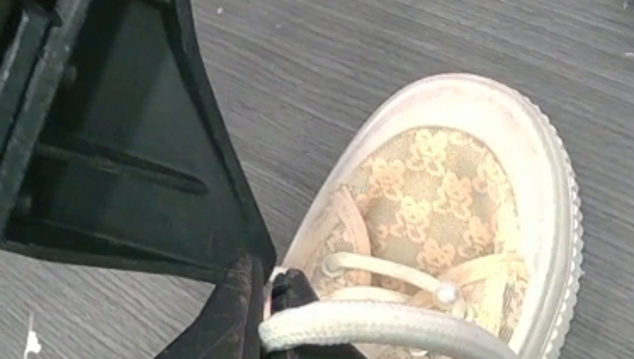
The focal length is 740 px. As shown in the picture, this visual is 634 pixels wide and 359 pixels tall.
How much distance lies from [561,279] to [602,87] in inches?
3.89

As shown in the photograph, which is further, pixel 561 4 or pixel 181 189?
pixel 561 4

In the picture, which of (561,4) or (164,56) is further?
(561,4)

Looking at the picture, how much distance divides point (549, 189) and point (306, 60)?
0.146 meters

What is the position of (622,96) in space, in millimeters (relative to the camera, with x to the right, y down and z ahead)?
(123, -34, 303)

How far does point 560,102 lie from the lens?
309mm

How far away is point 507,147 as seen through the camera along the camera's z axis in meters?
0.253

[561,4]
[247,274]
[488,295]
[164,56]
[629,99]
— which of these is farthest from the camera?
[561,4]

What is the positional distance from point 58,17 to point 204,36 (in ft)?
0.774

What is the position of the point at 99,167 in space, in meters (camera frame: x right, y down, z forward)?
(-0.049, -0.003, 0.164)

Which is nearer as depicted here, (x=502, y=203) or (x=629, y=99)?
(x=502, y=203)

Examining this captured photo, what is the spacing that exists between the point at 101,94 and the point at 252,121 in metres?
0.185

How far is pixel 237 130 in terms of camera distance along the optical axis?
1.141ft

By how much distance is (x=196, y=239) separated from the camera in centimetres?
18.6

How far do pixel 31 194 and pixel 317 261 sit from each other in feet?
0.386

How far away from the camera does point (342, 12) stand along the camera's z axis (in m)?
0.358

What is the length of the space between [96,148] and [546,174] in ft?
0.503

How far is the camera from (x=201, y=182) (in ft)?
0.592

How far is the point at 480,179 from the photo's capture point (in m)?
0.255

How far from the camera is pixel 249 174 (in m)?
0.336

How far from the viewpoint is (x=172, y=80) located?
0.556 feet

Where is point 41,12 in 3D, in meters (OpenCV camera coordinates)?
(-0.054, -0.033, 0.142)

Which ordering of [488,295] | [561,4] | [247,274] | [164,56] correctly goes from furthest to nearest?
[561,4] → [488,295] → [164,56] → [247,274]
